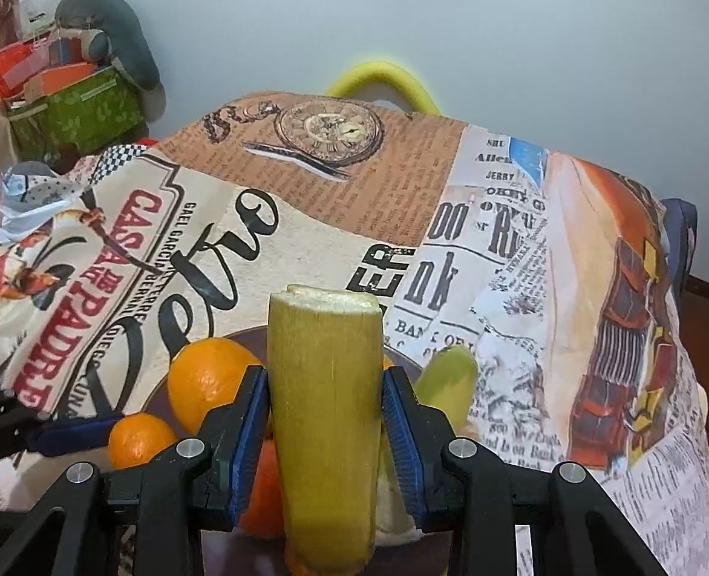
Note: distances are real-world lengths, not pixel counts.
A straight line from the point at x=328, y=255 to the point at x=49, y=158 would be 1359mm long.
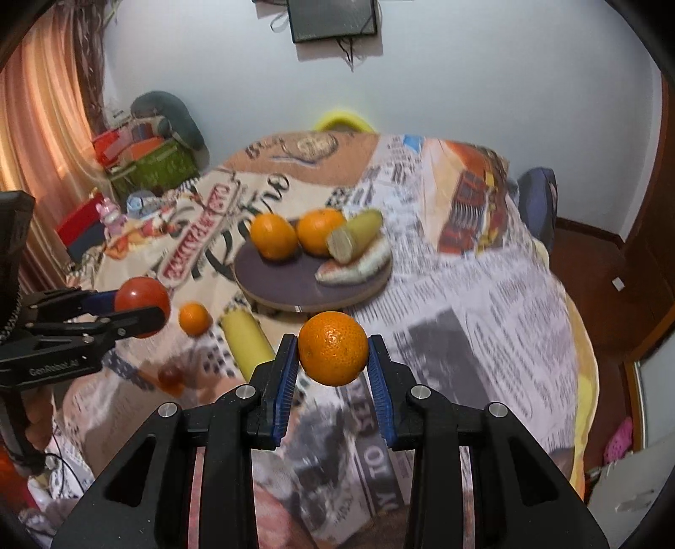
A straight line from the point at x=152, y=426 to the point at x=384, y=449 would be 178mm long.
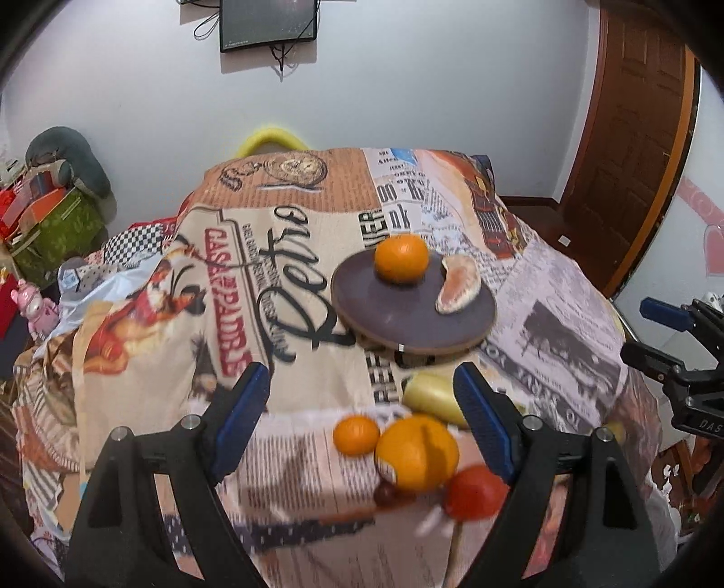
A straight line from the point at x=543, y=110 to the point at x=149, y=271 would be 2148mm long.
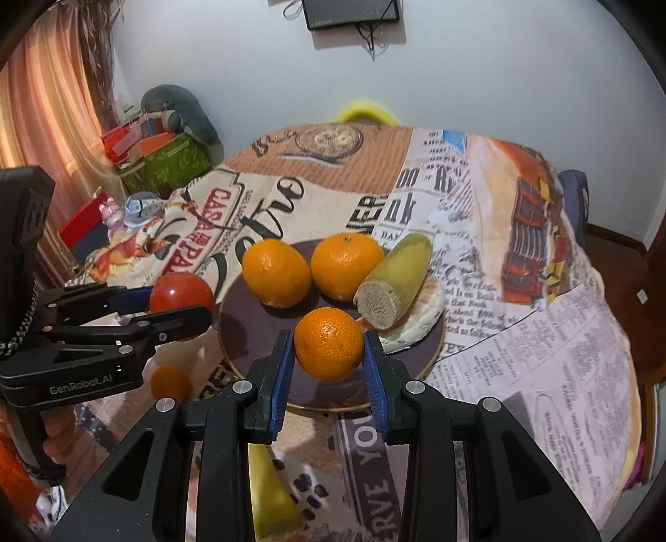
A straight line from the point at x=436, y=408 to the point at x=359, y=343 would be 48mm long.
